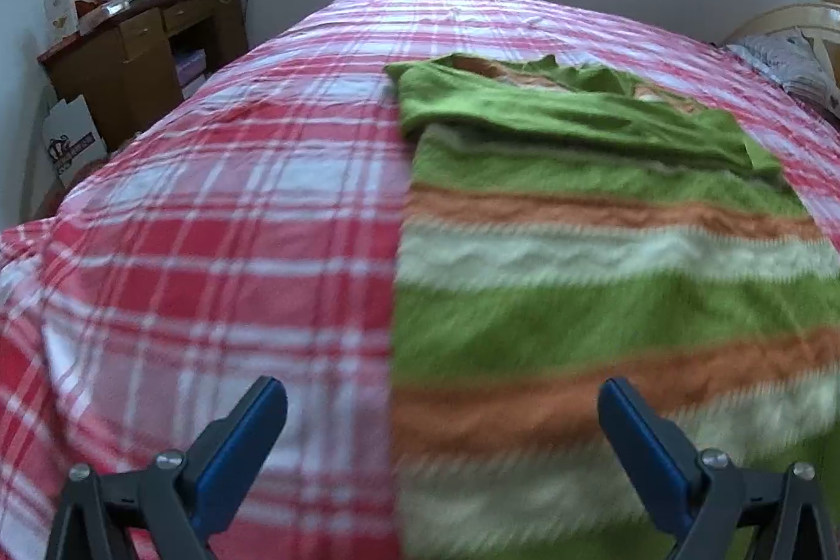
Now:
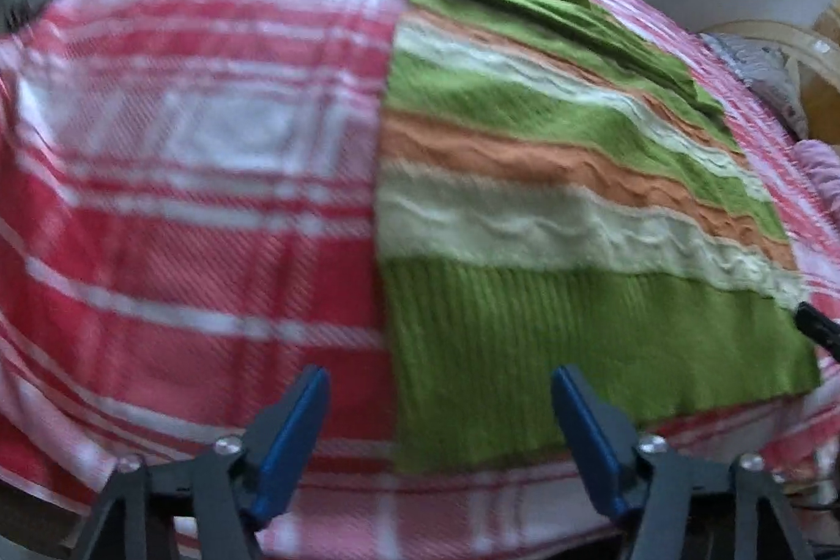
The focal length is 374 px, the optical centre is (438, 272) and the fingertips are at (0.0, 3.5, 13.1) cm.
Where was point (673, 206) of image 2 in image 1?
[736, 386]
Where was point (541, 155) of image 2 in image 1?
[576, 398]
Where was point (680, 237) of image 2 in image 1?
[743, 420]
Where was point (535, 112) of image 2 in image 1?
[568, 326]
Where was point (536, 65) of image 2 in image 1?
[569, 235]
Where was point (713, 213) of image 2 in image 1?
[783, 350]
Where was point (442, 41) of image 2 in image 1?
[452, 246]
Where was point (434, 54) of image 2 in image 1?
[443, 274]
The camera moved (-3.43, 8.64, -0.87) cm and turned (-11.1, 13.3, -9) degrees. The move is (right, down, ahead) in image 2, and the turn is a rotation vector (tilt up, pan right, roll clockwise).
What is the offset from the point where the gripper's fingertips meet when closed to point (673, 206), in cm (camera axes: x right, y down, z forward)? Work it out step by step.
In image 1: (736, 386)
Lens distortion: too large to triangulate
Depth by eye ~ 19.0 cm
Right of the camera ~ 14.1 cm
Down from the camera ~ -3.9 cm
From the fingertips = (right, down, depth) - fingertips = (14.1, -3.9, 19.0) - (0.0, 3.5, 13.1) = (14.1, -7.4, 5.9) cm
Would closing now pinch that exact spot? no
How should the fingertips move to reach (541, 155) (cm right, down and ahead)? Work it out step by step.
In image 1: (576, 398)
Lens distortion: too large to triangulate
Depth by eye ~ 17.1 cm
Right of the camera ~ 5.0 cm
Down from the camera ~ -5.7 cm
From the fingertips = (right, down, depth) - fingertips = (5.0, -5.7, 17.1) - (0.0, 3.5, 13.1) = (5.0, -9.2, 4.0) cm
Would closing now pinch that exact spot? no
